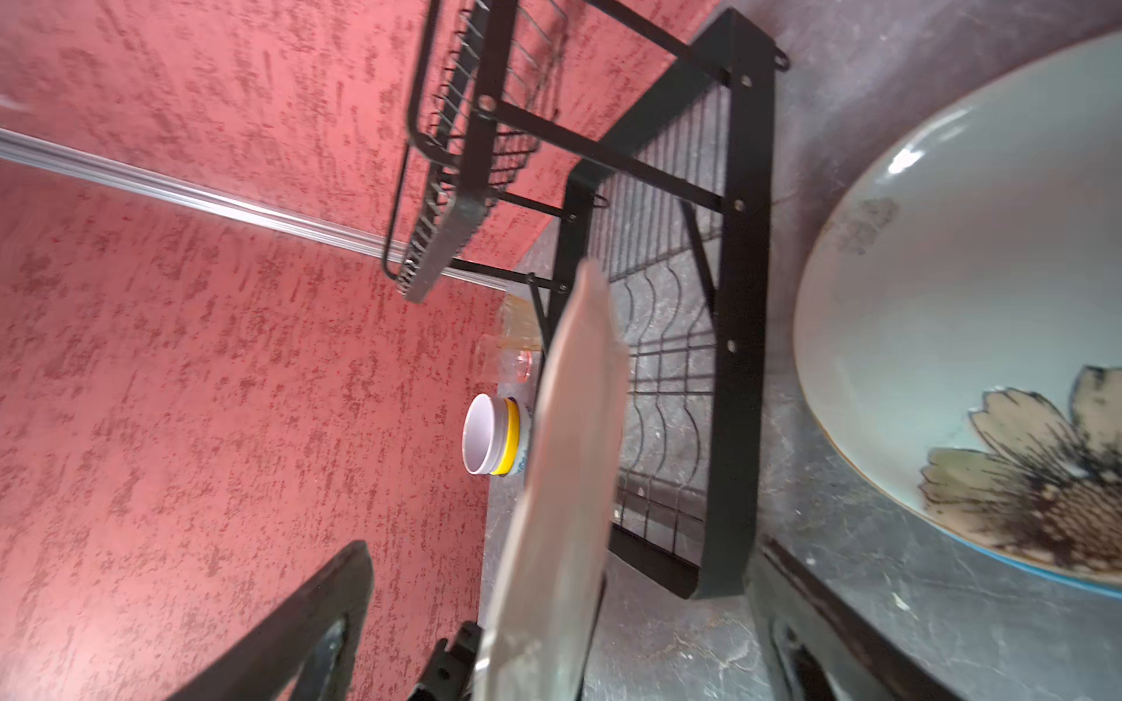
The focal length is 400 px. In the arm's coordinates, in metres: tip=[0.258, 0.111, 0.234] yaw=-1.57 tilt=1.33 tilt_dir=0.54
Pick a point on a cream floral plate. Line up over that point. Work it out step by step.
Cream floral plate: at (960, 305)
Going straight down, the gripper lands at: (989, 569)
Gap right in the picture ≈ 0.041 m, after correcting for the viewing angle (in raw pixels, the point is left of the landing spot)
Gap up in the picture ≈ 0.106 m
Picture right, in the arm's axes = (cos(yaw), sin(yaw)) = (cos(-1.57), sin(-1.57)) = (0.001, -1.000)
Picture up, in the arm's axes = (-sin(yaw), cos(yaw)) = (1.000, 0.001)
Move = gap right × picture right + gap up × picture up = 0.041 × (0.001, -1.000) + 0.106 × (1.000, 0.001) = (0.106, -0.041) m
Goal = tip + move = (0.258, 0.111) + (0.106, -0.041) = (0.364, 0.070) m
Length of the move = √(0.106² + (-0.041)²) = 0.114 m
Lined up before moving (within 0.02 m)? 0.114 ≥ 0.02, so no
